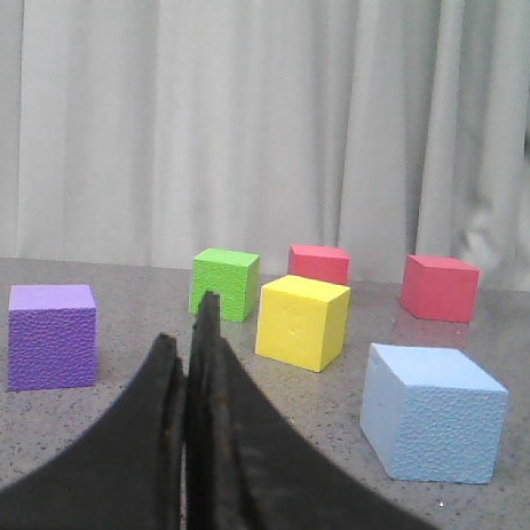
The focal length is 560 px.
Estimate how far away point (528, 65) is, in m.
0.736
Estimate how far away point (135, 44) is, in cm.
73.4
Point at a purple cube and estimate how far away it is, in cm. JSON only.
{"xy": [52, 317], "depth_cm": 39.5}
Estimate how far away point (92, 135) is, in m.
0.748
